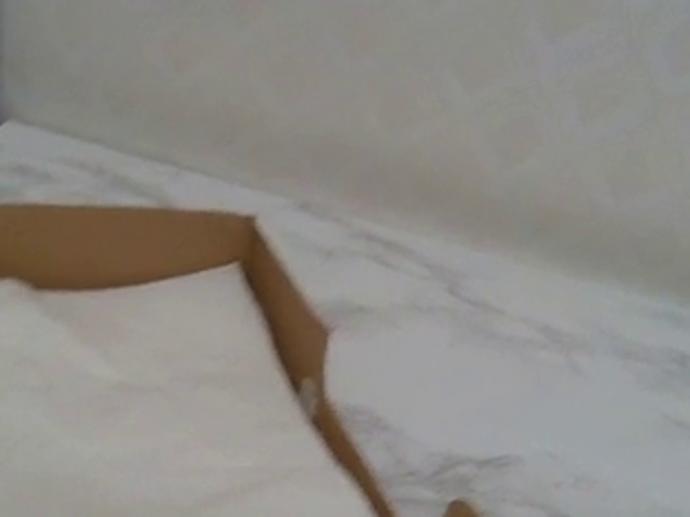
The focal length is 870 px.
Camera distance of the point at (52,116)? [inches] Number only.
20.7
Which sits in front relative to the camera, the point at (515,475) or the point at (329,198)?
point at (515,475)
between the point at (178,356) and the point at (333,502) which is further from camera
point at (178,356)
